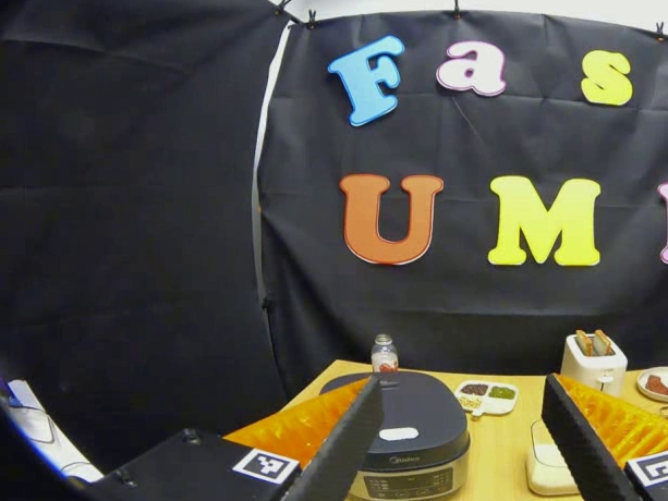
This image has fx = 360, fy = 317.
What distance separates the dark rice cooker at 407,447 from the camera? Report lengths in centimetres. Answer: 34.6
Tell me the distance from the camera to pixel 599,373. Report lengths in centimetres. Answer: 50.5
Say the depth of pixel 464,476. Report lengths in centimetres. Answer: 38.0
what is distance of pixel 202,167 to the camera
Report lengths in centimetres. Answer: 92.1
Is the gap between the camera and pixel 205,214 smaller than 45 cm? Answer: No
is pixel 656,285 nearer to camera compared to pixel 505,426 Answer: No
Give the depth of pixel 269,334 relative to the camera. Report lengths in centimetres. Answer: 116.9
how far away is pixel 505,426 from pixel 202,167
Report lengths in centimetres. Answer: 103.7
